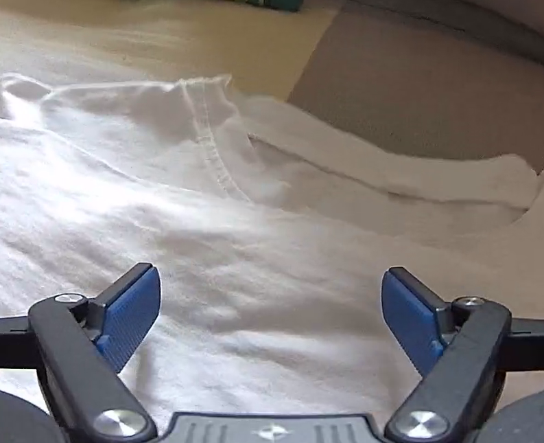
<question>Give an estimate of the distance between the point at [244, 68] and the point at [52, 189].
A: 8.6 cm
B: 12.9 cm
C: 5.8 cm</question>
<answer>B</answer>
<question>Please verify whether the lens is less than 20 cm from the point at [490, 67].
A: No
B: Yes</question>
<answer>A</answer>
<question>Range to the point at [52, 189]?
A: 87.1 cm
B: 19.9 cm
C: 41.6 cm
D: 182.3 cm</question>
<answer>B</answer>
